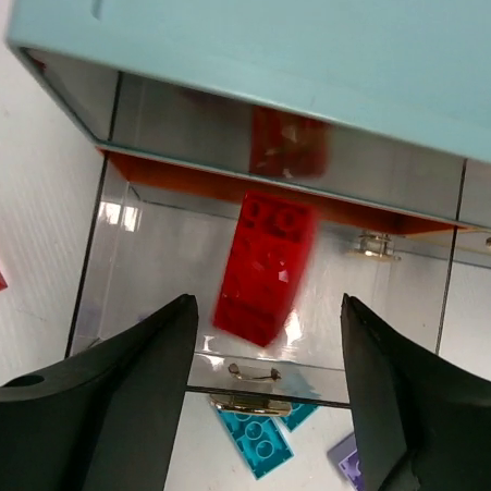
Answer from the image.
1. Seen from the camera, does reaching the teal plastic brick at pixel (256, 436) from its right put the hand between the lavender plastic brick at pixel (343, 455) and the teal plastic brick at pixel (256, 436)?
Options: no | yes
yes
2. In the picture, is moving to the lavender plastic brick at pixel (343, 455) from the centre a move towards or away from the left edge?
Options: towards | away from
away from
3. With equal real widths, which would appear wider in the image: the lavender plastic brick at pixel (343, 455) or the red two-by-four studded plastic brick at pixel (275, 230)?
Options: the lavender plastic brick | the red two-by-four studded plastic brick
the red two-by-four studded plastic brick
